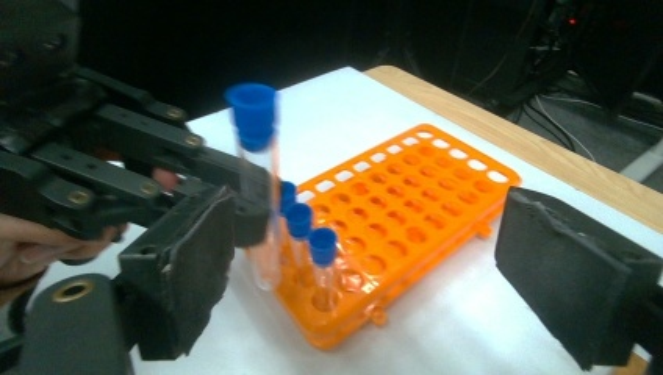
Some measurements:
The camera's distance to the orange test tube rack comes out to 29.0 centimeters.
